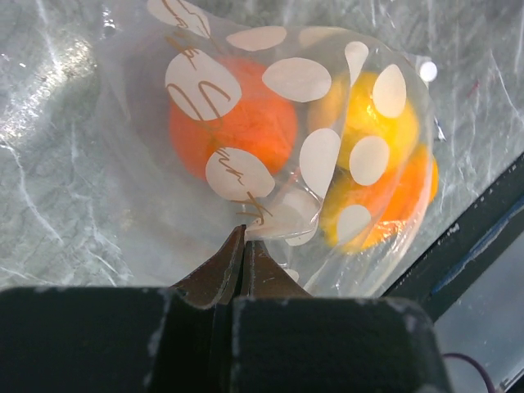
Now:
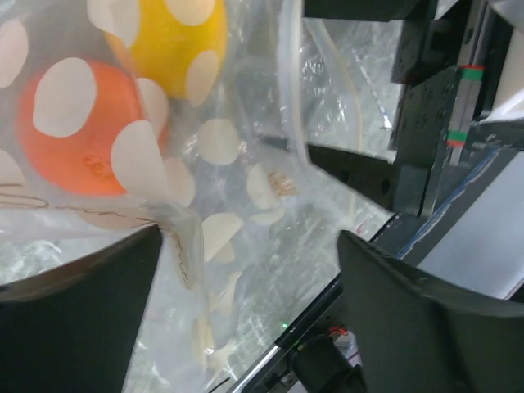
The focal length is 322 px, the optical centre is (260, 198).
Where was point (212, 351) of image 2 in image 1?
hidden
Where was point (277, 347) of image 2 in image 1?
hidden
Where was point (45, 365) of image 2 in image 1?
on the gripper
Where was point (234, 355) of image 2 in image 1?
hidden
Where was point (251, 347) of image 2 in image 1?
hidden
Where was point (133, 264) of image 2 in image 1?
on the gripper
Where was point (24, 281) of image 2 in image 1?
on the gripper
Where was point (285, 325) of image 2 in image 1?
hidden
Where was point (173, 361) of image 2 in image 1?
hidden
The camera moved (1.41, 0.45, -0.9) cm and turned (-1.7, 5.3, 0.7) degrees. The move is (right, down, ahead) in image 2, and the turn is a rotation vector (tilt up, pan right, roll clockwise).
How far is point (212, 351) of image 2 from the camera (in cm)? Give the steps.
Same point in image 1: hidden, so can't triangulate
Depth ≈ 35.2 cm
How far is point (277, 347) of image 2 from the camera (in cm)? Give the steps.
Same point in image 1: hidden, so can't triangulate
Depth ≈ 40.1 cm
